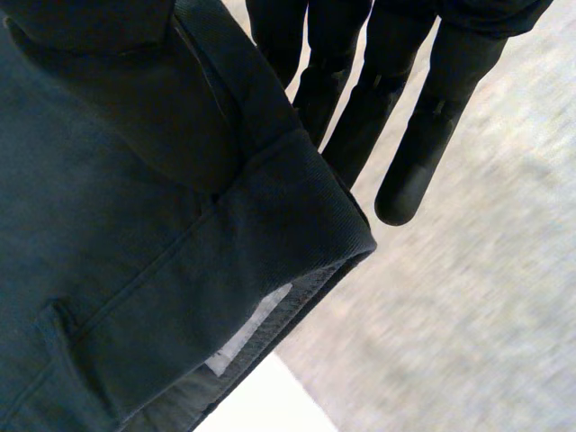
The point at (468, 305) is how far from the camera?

589 mm

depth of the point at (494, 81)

607 mm

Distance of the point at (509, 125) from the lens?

593 mm

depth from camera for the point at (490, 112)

604 mm

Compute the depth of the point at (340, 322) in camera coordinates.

657 mm

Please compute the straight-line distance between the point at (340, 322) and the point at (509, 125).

451 mm

